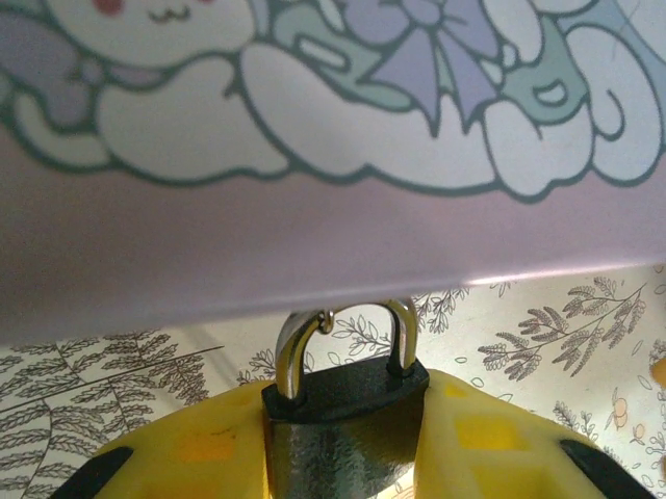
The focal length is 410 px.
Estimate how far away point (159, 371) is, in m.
0.102
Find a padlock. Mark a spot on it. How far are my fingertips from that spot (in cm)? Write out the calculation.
Where the fingertips would meet: pixel (344, 398), depth ≈ 9.4 cm
Padlock: pixel (343, 423), depth ≈ 6.8 cm
Ahead = object depth - fingertip depth = 6.8 - 9.4 = -2.6 cm
Right of the fingertips ≈ -0.1 cm
Down from the fingertips ≈ -0.5 cm
Straight-line distance = √(ahead² + right² + down²) = √((-2.6)² + (-0.1)² + (-0.5)²) = 2.6 cm
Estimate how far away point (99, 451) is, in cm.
6.3
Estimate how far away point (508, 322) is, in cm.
15.5
